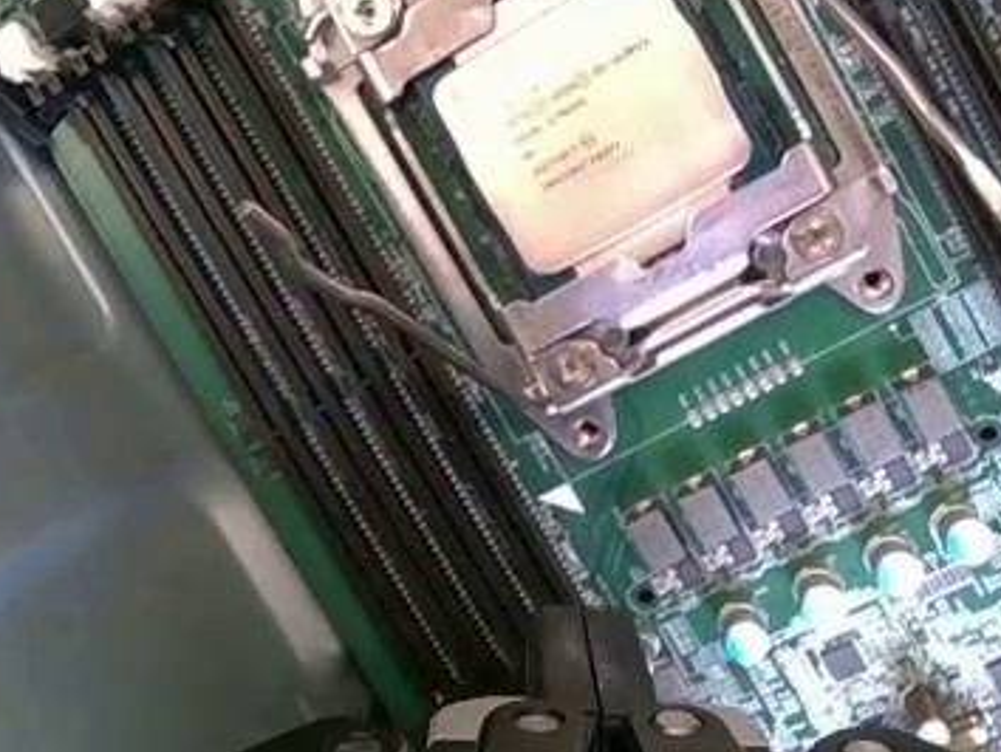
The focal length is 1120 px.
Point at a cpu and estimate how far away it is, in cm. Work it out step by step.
Position in the image: (589, 114)
Edges: (482, 190), (706, 51)
Apparent size = √((706 − 482)² + (190 − 51)²) = 264 px
Actual size ≈ 4.3 cm
Depth = focal length × actual size / apparent size = 1120 × 4.3 / 264 = 18.2 cm
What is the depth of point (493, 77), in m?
0.185
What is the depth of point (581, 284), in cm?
18.9
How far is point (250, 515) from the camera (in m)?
0.216
